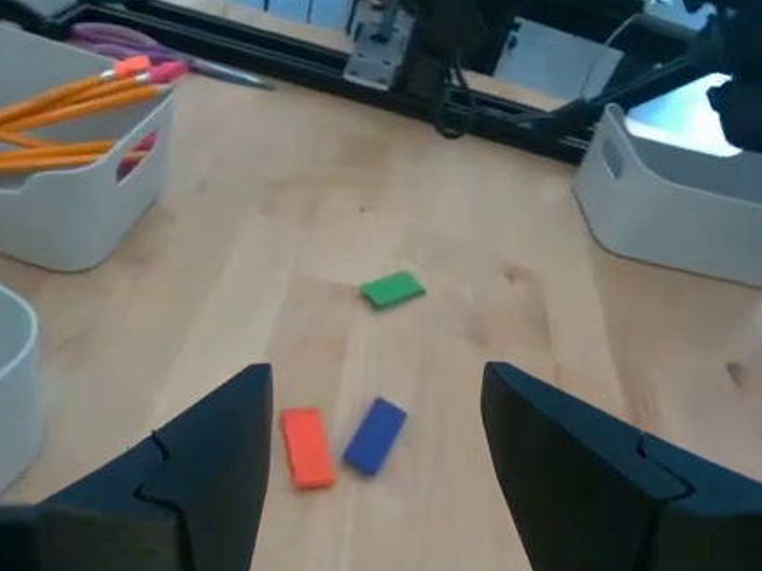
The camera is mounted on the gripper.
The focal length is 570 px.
**Question:** Trimming the image from the bottom edge upward, which of the blue eraser @ [369, 446] or the green eraser @ [392, 288] stays visible longer?
**Answer:** the green eraser

**Question:** If the image is read out row by row starting from the top, is the green eraser @ [392, 288] reached before the red rectangular eraser @ [303, 426]?
**Answer:** yes

